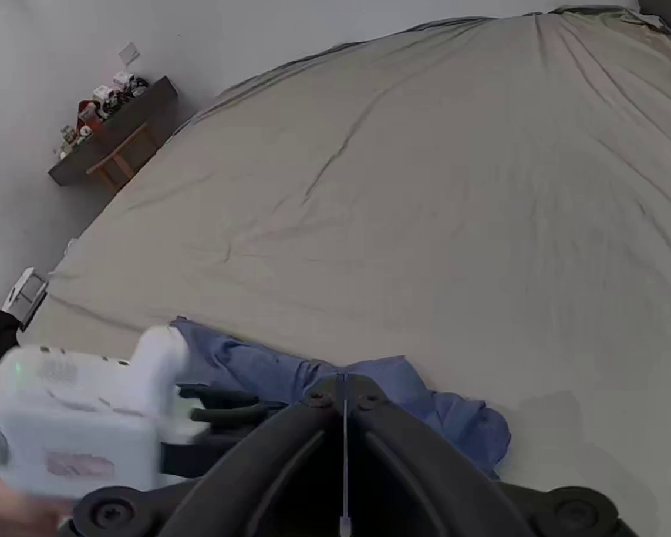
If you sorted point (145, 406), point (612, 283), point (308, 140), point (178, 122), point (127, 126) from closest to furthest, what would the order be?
point (145, 406) → point (612, 283) → point (308, 140) → point (127, 126) → point (178, 122)

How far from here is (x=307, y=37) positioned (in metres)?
1.20

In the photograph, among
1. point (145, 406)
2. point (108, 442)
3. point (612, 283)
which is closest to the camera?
point (108, 442)

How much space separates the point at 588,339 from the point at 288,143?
69.4 centimetres

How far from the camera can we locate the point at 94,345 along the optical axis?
537 mm

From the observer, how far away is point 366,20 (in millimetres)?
1075

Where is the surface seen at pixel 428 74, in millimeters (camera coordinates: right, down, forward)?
(229, -474, 710)

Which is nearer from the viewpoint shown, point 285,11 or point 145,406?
point 145,406

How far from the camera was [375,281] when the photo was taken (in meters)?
0.38

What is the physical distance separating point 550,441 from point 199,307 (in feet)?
1.52

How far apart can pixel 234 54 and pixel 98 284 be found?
1.26 m

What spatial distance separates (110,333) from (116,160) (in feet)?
4.04

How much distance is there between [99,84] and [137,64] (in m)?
0.49

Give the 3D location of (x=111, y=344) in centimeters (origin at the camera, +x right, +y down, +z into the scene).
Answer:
(-40.6, 14.5, 51.3)

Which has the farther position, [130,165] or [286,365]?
[130,165]

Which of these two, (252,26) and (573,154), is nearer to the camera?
(573,154)

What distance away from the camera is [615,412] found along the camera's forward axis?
189 millimetres

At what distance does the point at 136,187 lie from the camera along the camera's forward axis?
3.464ft

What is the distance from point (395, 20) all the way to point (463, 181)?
3.424 ft

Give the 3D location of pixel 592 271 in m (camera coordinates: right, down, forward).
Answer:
(0.256, 0.008, 0.269)

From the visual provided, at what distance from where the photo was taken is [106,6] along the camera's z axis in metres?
1.18

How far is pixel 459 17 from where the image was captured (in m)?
0.95

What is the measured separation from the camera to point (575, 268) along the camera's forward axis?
0.28m
